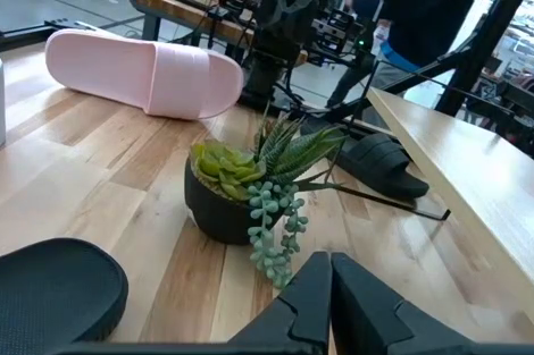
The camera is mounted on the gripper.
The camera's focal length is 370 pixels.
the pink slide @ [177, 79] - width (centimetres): 8.7
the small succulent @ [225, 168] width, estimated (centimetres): 5.4
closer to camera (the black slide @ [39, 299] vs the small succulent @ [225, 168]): black slide
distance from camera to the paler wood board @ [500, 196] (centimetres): 27.0
